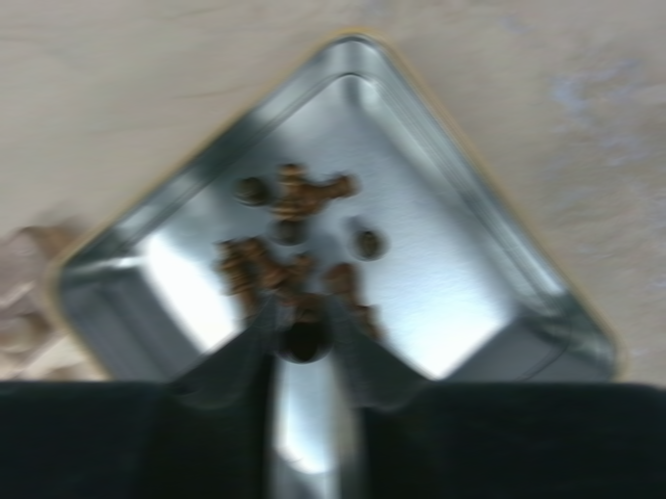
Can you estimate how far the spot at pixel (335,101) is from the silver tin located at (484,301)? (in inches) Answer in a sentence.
Going straight from the silver tin located at (484,301) to the spot at pixel (335,101) covers 5.0 inches.
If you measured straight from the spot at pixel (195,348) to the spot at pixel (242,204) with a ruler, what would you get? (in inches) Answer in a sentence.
The direct distance between the spot at pixel (195,348) and the spot at pixel (242,204) works out to 3.2 inches.
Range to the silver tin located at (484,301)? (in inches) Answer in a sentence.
The image puts the silver tin located at (484,301) at a depth of 9.2 inches.
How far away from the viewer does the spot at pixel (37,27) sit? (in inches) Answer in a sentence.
The camera is separated from the spot at pixel (37,27) by 9.5 inches.
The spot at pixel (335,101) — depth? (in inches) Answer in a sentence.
From where the picture was taken, the spot at pixel (335,101) is about 9.2 inches away.
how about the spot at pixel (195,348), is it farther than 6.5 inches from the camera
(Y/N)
Y.
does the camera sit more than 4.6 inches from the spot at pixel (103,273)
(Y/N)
Y.
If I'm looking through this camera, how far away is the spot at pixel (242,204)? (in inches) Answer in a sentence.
The camera's distance to the spot at pixel (242,204) comes out to 9.3 inches.
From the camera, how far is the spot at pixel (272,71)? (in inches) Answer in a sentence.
The estimated depth of the spot at pixel (272,71) from the camera is 9.3 inches.
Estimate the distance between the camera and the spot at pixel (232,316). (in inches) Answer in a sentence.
The camera is separated from the spot at pixel (232,316) by 9.4 inches.
